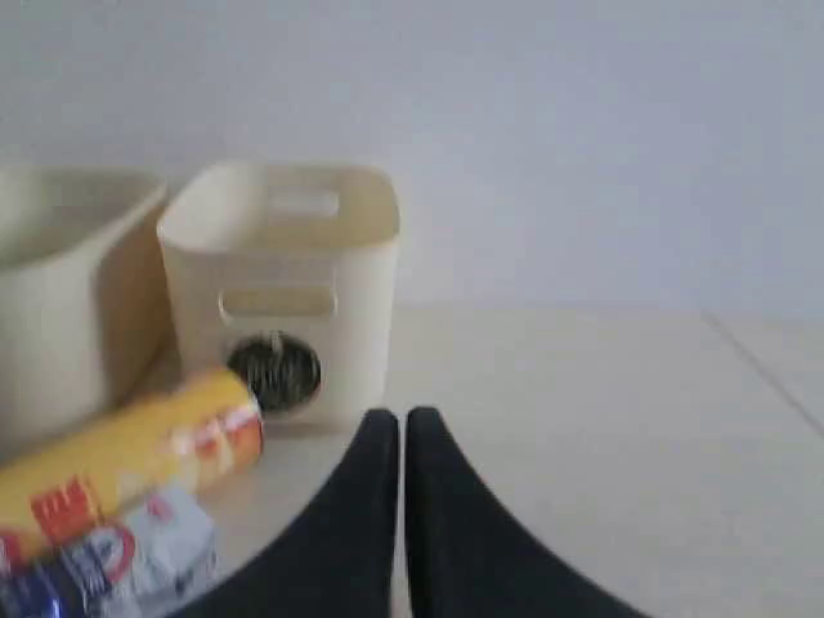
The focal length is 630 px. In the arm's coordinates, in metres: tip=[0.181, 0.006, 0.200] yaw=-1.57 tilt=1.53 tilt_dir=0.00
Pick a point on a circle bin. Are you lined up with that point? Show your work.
Circle bin: at (277, 285)
Spot straight below the gripper: below the image
Gap right in the image ~ -0.083 m
Gap up in the image ~ 0.298 m
Image right, in the arm's axes = (cos(yaw), sin(yaw)) = (cos(-1.57), sin(-1.57)) = (0.001, -1.000)
Image up, in the arm's axes = (-sin(yaw), cos(yaw)) = (1.000, 0.001)
Move = gap right * image right + gap up * image up = -0.083 * (0.001, -1.000) + 0.298 * (1.000, 0.001) = (0.298, 0.083) m
Goal = tip + move = (0.181, 0.006) + (0.298, 0.083) = (0.479, 0.089) m
Distance to move = sqrt(0.298**2 + 0.083**2) = 0.309 m
Lined up (within 0.02 m)? 0.309 >= 0.02, so no
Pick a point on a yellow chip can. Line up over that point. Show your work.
Yellow chip can: at (128, 462)
Spot straight below the gripper: below the image
Gap right in the image ~ -0.151 m
Gap up in the image ~ 0.195 m
Image right, in the arm's axes = (cos(yaw), sin(yaw)) = (cos(-1.57), sin(-1.57)) = (0.001, -1.000)
Image up, in the arm's axes = (-sin(yaw), cos(yaw)) = (1.000, 0.001)
Move = gap right * image right + gap up * image up = -0.151 * (0.001, -1.000) + 0.195 * (1.000, 0.001) = (0.195, 0.151) m
Goal = tip + move = (0.181, 0.006) + (0.195, 0.151) = (0.376, 0.157) m
Distance to move = sqrt(0.195**2 + 0.151**2) = 0.247 m
Lined up to begin with (within 0.02 m)? 0.247 >= 0.02, so no
